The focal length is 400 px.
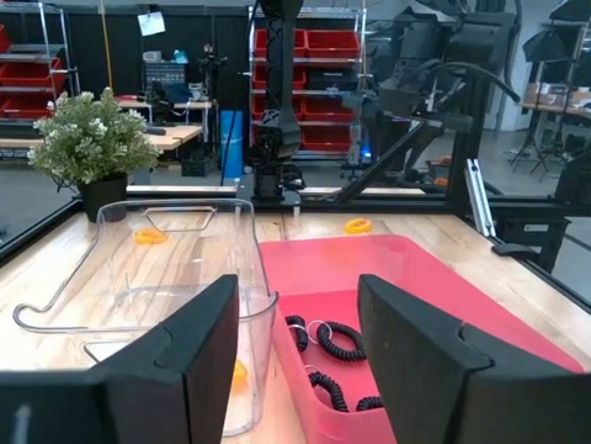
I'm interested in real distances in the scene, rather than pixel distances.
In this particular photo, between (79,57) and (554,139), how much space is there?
4.385 metres

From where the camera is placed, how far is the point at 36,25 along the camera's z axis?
3369mm

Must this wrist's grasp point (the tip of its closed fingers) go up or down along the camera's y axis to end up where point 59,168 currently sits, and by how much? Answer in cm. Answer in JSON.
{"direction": "up", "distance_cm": 10.4}

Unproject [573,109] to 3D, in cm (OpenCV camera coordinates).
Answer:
(244.1, -99.6, 369.7)

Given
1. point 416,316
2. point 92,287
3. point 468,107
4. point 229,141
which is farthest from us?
point 229,141

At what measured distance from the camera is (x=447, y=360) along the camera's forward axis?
0.066m

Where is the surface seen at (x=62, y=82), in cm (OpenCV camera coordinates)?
(-210.5, -126.2, 342.5)

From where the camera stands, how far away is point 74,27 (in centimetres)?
337.8

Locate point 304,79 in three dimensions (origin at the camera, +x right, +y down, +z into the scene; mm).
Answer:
(74, -1267, 3574)

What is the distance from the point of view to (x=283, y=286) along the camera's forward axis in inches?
18.48

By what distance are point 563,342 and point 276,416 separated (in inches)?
12.06

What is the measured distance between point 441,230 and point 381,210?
0.123 meters

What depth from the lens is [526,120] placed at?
3.898 metres

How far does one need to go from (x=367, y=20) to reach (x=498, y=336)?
3723mm

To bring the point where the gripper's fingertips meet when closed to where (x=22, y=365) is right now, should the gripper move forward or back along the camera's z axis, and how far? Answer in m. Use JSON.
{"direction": "forward", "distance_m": 0.231}

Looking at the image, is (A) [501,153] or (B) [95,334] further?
(A) [501,153]

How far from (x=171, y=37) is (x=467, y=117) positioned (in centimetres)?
352.5

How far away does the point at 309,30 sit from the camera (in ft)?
11.634

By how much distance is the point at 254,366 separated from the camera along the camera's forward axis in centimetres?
32.7

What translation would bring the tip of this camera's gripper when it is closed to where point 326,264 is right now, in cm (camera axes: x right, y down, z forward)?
(3.4, 3.0, 36.4)

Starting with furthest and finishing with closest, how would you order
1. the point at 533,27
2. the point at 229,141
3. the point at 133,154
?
1. the point at 533,27
2. the point at 229,141
3. the point at 133,154

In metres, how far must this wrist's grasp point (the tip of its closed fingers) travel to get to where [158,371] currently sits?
0.058

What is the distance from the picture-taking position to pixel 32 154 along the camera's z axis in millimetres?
601

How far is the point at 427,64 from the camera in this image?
54.8 centimetres

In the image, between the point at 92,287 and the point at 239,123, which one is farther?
the point at 239,123

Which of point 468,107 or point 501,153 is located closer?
point 468,107

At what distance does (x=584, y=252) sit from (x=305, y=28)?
8.977 feet
